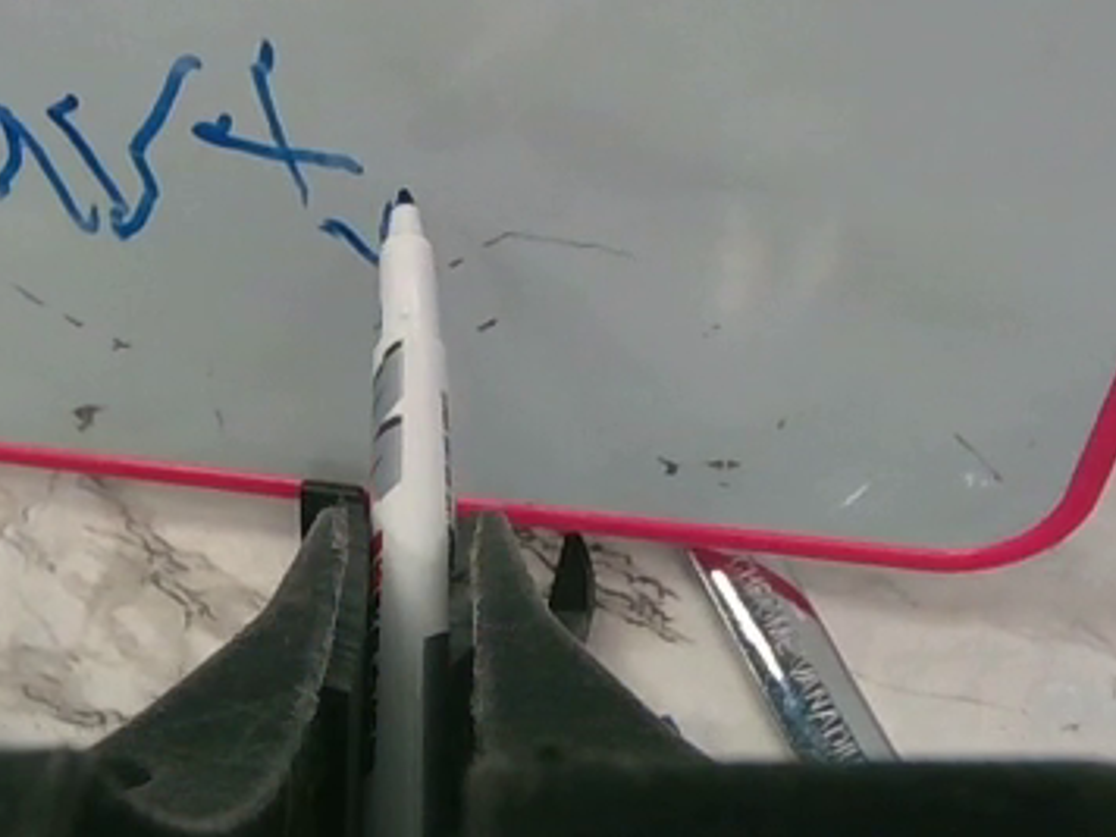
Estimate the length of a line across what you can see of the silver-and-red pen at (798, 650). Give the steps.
True size ~ 1.8 cm
Edge pixels: (756, 675), (829, 633)
Apparent size = sqrt((829 - 756)**2 + (675 - 633)**2) = 84 px
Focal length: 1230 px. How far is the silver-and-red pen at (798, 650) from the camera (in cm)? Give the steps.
Depth = focal length * true size / apparent size = 1230 * 1.8 / 84 = 26.4 cm
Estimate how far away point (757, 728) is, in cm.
25.2
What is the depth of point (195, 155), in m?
0.204
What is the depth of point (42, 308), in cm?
23.7
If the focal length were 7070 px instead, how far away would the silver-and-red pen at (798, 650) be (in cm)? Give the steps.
Depth = focal length * true size / apparent size = 7070 * 1.8 / 84 = 151.5 cm
